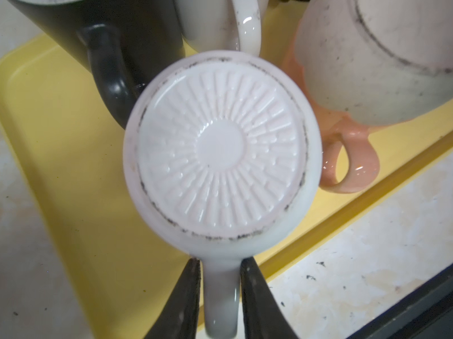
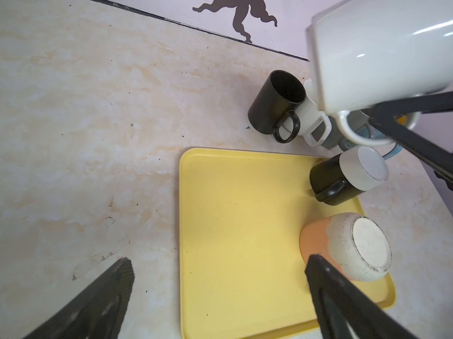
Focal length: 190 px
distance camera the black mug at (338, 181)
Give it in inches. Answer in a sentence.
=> The camera's distance to the black mug at (338, 181) comes out to 13.6 inches.
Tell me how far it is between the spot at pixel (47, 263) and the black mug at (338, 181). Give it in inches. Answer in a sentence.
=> A string stretched from the spot at pixel (47, 263) to the black mug at (338, 181) would measure 17.2 inches.
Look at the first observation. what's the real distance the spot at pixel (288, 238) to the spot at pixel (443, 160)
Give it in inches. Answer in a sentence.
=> Going straight from the spot at pixel (288, 238) to the spot at pixel (443, 160) covers 6.1 inches.
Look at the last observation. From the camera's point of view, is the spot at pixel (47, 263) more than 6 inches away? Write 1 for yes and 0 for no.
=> 1
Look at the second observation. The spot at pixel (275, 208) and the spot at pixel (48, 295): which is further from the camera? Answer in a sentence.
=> Between the spot at pixel (275, 208) and the spot at pixel (48, 295), the greater distance from the camera belongs to the spot at pixel (275, 208).
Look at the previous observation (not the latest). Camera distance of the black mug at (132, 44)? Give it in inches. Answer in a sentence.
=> Relative to the camera, the black mug at (132, 44) sits at a depth of 4.0 inches.
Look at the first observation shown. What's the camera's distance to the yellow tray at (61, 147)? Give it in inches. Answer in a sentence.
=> From where the picture was taken, the yellow tray at (61, 147) is about 6.4 inches away.
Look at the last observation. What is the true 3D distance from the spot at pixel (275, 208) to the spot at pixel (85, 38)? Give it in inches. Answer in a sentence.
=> A string stretched from the spot at pixel (275, 208) to the spot at pixel (85, 38) would measure 19.4 inches.
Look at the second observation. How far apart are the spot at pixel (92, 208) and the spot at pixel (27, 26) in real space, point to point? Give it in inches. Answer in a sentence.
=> Measured point to point, the spot at pixel (92, 208) and the spot at pixel (27, 26) are 14.4 inches apart.
